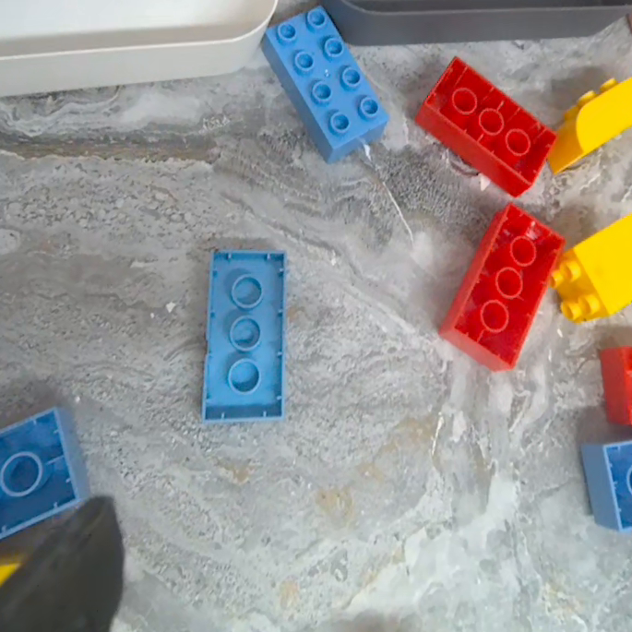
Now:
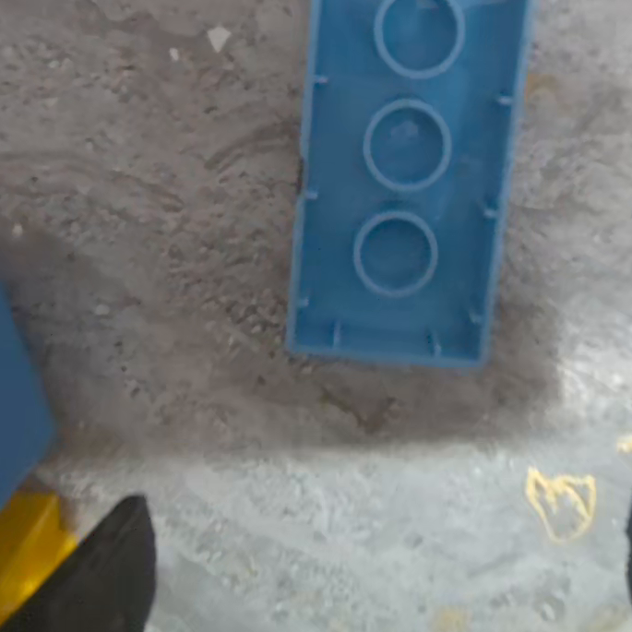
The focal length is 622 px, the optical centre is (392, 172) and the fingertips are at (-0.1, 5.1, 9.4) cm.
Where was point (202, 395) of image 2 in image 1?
[159, 471]
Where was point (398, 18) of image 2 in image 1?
[240, 288]
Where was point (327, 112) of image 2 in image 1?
[216, 323]
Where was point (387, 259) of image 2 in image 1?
[241, 378]
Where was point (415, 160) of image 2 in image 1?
[250, 338]
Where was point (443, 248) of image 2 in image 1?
[264, 371]
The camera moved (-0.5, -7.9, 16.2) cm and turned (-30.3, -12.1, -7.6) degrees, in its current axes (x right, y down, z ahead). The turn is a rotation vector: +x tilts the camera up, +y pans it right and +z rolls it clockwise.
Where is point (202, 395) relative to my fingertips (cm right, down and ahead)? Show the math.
Match in image 1: (159, 471)
Lens distortion: small, but non-square pixels can throw off triangulation
Depth ≈ 11.2 cm
Right of the camera ≈ -3.4 cm
Down from the camera ≈ 3.7 cm
Offset = (right, down, depth) - fingertips = (-3.4, 3.7, 11.2) - (-0.1, 5.1, 9.4) = (-3.3, -1.4, 1.8) cm
Between the fingers? no
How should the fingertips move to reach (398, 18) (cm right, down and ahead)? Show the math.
Match in image 1: (240, 288)
Lens distortion: small, but non-square pixels can throw off triangulation
Depth ≈ 9.3 cm
Right of the camera ≈ 0.1 cm
Down from the camera ≈ -2.1 cm
Offset = (right, down, depth) - fingertips = (0.1, -2.1, 9.3) - (-0.1, 5.1, 9.4) = (0.2, -7.2, -0.1) cm
Between the fingers? no
